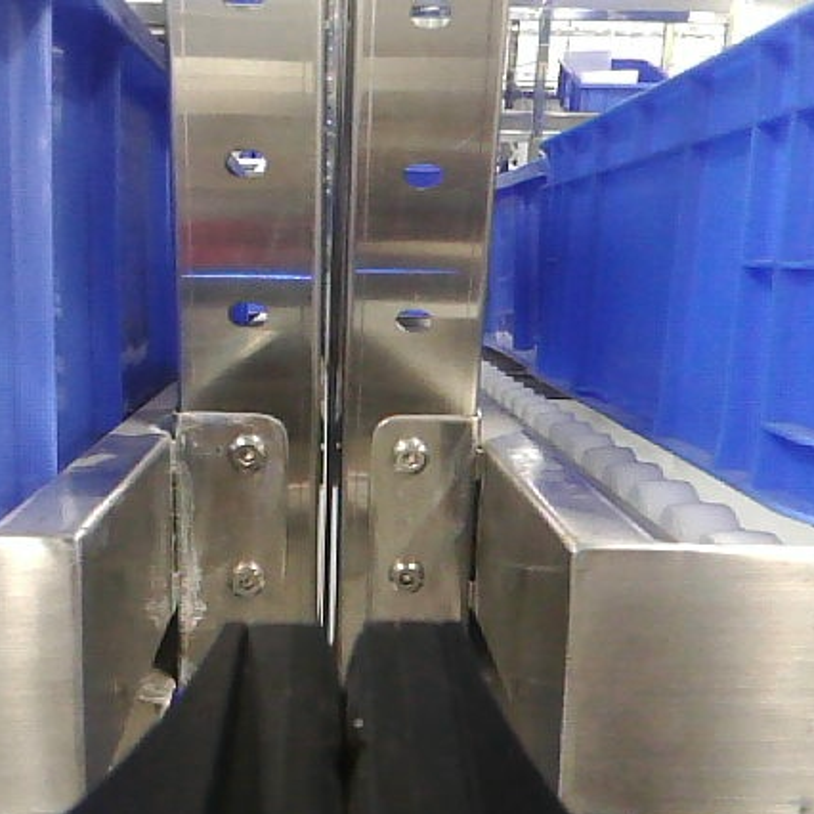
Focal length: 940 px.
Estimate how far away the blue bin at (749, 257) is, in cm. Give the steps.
Real span ≈ 15.7 cm
Edges: (749, 41), (749, 492)
Span in pixels = 492 − 41 = 451 px
Distance from the camera = focal length × real span ÷ span in pixels = 940 × 15.7 ÷ 451 = 32.7 cm
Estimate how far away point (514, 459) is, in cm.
32.0
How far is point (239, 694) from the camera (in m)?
0.092
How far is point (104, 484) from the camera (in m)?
0.269
